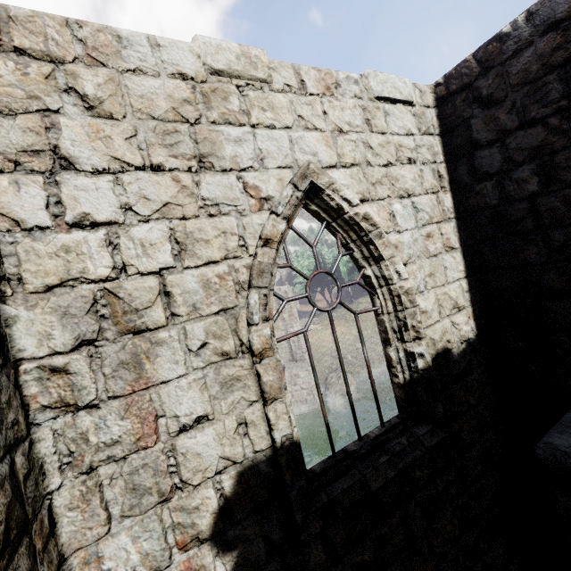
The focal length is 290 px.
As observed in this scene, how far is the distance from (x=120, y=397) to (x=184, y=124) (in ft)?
7.37

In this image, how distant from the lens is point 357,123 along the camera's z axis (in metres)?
3.43

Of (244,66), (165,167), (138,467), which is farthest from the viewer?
(244,66)

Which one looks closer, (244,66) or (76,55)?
(76,55)

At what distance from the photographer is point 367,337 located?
30.7 meters

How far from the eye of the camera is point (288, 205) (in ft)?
9.29

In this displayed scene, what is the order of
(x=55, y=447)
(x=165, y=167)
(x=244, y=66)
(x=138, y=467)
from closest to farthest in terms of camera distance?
1. (x=55, y=447)
2. (x=138, y=467)
3. (x=165, y=167)
4. (x=244, y=66)

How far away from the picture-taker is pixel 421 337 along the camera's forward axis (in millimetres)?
3408

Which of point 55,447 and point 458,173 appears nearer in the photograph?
point 55,447

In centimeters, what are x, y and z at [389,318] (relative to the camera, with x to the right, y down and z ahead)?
(127, 40, 348)

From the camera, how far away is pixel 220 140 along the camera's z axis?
8.54 feet

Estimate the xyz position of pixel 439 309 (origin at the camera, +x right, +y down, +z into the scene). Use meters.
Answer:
(2.00, 0.31, 3.72)

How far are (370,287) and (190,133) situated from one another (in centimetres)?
254

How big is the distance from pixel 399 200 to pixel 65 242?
3474 millimetres

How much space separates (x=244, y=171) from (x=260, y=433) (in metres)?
2.35

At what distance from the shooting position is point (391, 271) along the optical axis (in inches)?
132

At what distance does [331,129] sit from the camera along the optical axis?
3232 mm

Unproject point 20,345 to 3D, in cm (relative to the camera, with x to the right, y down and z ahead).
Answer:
(-166, 38, 178)

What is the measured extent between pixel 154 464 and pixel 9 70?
2.92m

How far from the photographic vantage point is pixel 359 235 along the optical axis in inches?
130

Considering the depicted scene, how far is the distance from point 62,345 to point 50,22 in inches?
92.6

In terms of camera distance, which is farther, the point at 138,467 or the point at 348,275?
the point at 348,275

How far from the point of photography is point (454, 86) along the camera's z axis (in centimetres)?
396
